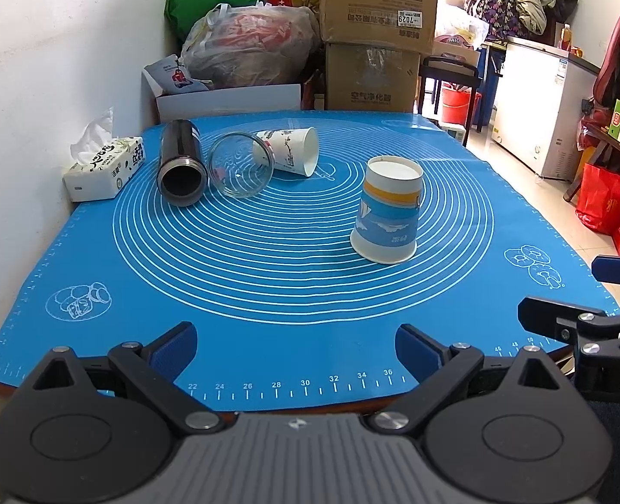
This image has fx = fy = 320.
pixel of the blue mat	(289, 295)
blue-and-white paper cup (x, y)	(387, 209)
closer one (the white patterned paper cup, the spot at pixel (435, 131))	the white patterned paper cup
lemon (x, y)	not in view
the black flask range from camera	34.9cm
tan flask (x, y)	tan flask not found
